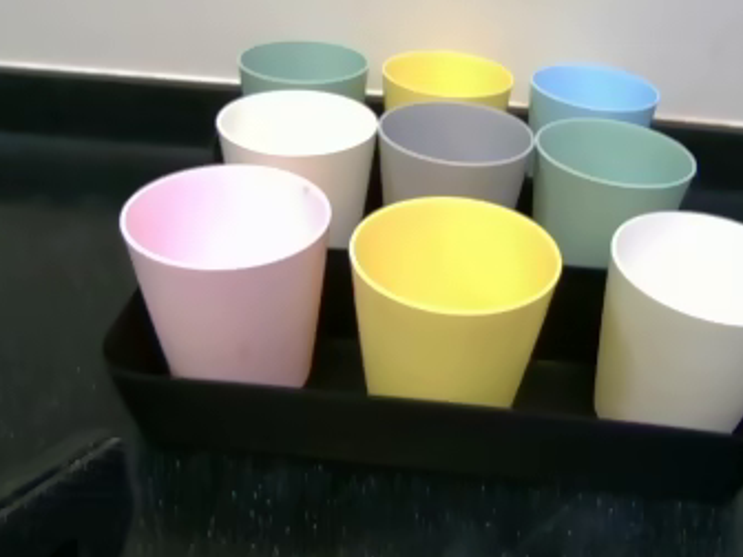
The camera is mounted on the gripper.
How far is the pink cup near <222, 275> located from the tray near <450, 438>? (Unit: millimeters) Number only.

104

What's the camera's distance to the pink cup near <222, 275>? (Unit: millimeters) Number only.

242

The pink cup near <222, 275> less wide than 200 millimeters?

Yep

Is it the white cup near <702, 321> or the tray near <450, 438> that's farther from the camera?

tray

